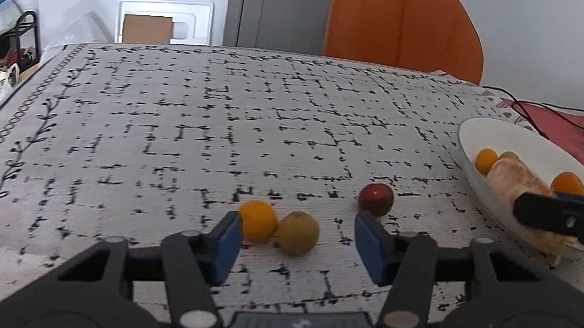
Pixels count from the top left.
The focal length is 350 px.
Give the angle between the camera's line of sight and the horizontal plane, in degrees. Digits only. 36
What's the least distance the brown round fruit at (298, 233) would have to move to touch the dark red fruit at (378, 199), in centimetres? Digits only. 4.7
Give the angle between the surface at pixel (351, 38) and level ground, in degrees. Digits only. 68
